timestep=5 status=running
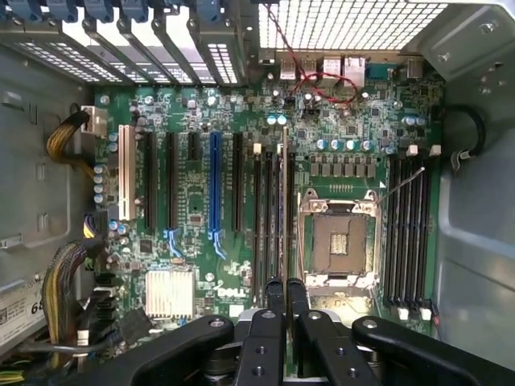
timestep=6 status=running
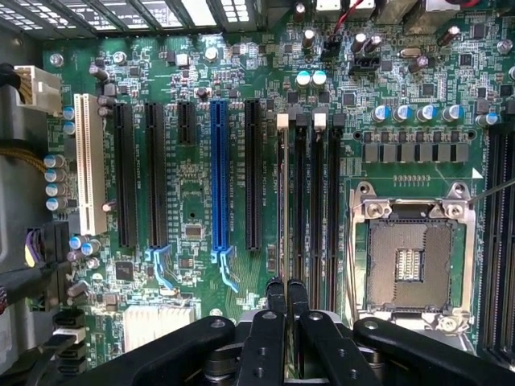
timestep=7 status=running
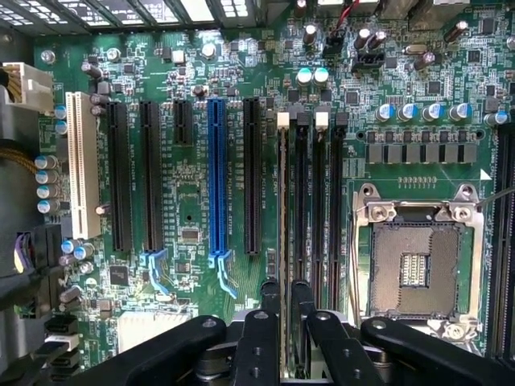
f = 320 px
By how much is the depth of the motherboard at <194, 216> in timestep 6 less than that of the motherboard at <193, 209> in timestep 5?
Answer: 97 millimeters.
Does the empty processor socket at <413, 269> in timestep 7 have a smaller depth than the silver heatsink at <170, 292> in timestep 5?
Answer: Yes.
